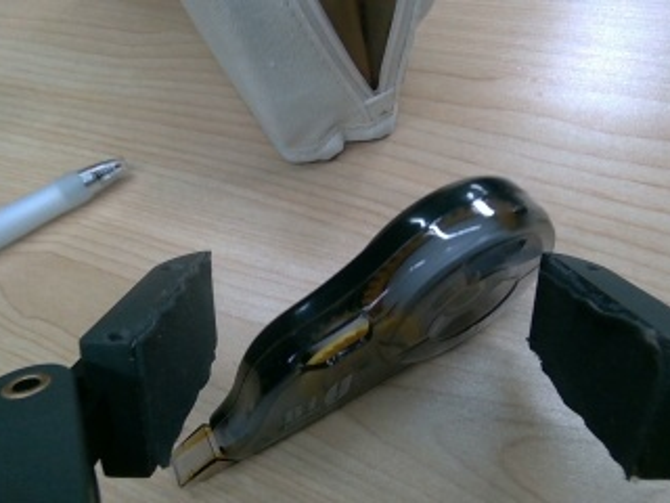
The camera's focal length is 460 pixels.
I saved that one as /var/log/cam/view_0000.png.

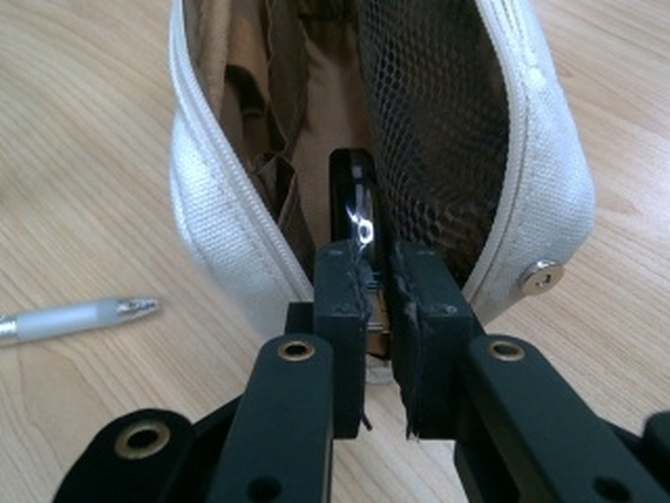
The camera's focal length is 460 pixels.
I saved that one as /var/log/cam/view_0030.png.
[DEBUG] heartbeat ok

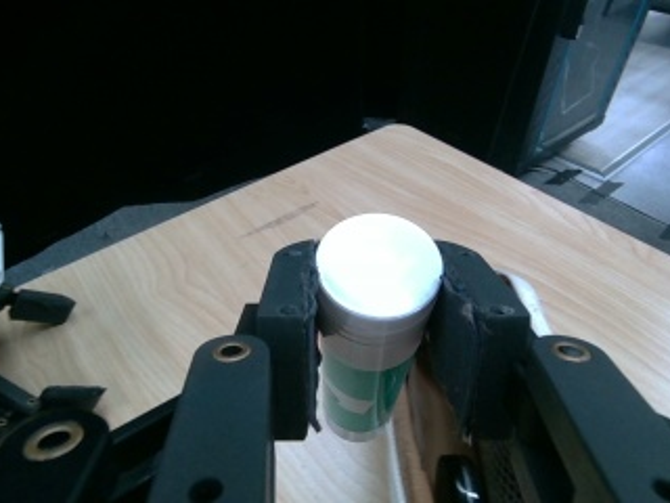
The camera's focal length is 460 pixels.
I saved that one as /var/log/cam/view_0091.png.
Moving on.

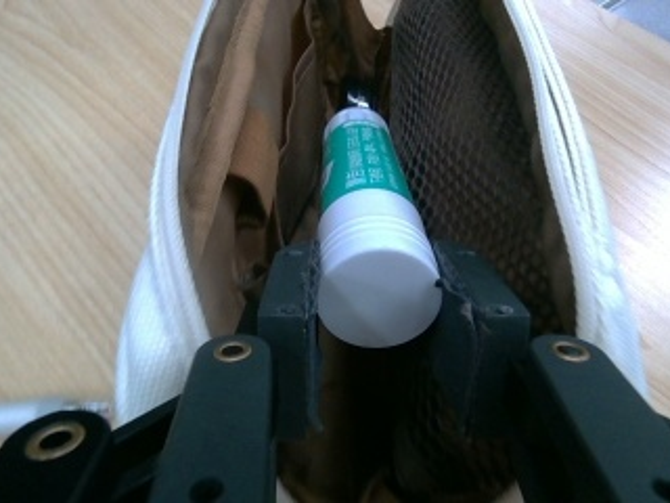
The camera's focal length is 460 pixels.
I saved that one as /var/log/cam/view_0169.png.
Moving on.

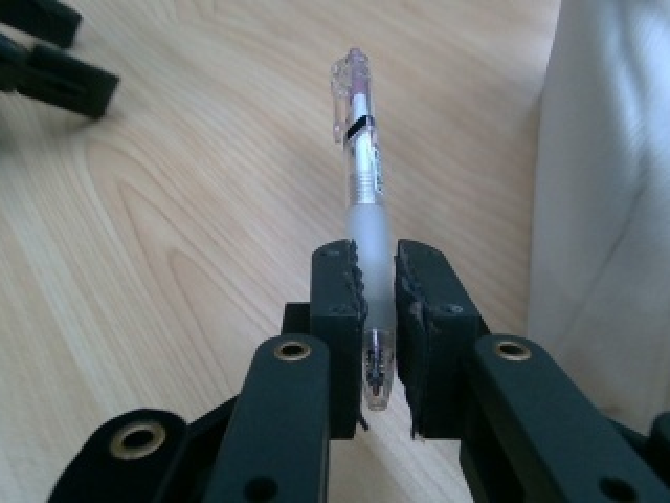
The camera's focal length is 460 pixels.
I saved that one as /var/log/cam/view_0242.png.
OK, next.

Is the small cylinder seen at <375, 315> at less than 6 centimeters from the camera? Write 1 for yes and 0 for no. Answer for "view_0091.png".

0

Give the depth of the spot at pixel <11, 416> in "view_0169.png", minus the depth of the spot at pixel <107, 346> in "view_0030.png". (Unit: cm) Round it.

-3 centimeters

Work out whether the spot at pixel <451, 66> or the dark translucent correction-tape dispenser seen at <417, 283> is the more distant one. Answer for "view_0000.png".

the spot at pixel <451, 66>

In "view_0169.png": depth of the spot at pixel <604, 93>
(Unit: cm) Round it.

29 centimeters

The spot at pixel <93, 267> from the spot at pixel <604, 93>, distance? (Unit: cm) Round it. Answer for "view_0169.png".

31 centimeters

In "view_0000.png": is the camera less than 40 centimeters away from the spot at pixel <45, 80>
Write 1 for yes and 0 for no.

1

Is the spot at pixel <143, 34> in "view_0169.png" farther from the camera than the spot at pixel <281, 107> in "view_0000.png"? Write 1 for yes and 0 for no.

1

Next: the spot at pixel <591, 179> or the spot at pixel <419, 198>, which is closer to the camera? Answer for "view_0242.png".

the spot at pixel <591, 179>

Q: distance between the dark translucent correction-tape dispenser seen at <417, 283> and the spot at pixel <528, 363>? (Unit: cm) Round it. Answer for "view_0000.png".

5 centimeters

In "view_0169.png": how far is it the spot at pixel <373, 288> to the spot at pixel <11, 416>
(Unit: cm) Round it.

13 centimeters

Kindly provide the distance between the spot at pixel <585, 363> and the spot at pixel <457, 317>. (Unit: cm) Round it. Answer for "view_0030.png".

12 centimeters

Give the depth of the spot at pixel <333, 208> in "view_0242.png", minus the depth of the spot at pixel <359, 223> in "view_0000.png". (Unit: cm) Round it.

5 centimeters

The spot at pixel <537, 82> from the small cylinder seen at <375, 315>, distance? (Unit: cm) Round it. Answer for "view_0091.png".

136 centimeters

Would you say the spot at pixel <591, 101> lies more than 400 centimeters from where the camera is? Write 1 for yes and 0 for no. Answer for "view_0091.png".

0

